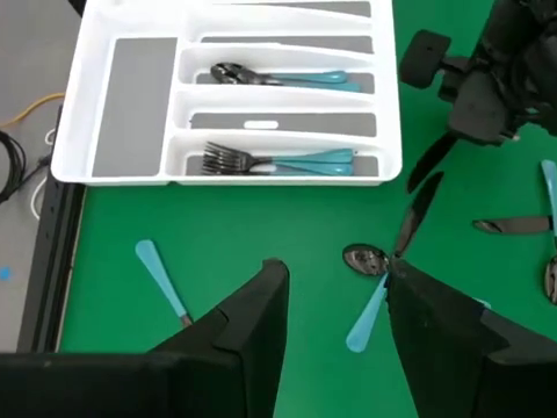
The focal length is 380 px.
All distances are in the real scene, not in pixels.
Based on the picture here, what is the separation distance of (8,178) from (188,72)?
1.317 meters

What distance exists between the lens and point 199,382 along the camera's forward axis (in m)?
0.040

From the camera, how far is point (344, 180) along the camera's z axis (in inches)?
15.99

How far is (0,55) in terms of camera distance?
172.2 cm

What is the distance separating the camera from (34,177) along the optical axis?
59.34 inches

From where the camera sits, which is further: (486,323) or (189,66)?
(189,66)

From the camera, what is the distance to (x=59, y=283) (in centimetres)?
43.9

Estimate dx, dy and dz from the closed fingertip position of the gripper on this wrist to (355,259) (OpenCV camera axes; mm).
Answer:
(68, 36, 308)

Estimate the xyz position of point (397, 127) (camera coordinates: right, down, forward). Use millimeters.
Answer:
(133, -91, 410)

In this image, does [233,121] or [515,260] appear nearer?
[515,260]

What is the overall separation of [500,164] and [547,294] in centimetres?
15.7

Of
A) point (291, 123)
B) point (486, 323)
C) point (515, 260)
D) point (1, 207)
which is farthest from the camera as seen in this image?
point (1, 207)

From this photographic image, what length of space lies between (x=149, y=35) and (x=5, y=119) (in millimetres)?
1439

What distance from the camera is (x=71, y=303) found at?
0.440 meters

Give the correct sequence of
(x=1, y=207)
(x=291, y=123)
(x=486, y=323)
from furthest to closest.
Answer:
(x=1, y=207)
(x=291, y=123)
(x=486, y=323)

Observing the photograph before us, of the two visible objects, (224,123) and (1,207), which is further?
(1,207)

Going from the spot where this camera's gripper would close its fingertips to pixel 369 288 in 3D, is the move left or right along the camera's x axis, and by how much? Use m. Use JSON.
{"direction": "right", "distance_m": 0.082}

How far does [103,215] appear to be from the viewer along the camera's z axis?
468mm

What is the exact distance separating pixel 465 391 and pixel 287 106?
0.441m

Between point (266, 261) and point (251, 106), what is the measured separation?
196 mm

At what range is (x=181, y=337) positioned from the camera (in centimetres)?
6.4

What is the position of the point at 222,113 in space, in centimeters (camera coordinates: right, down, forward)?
(-7.1, -12.2, 48.6)

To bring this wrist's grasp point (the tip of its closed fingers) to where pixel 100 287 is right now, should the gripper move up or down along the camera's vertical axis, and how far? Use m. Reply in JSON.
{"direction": "down", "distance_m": 0.069}

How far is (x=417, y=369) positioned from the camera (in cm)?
8.5

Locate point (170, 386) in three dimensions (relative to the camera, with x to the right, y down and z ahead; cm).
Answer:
(-1.0, 1.7, 3.6)

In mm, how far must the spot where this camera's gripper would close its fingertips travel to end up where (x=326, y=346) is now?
316

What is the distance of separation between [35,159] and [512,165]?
5.457 feet
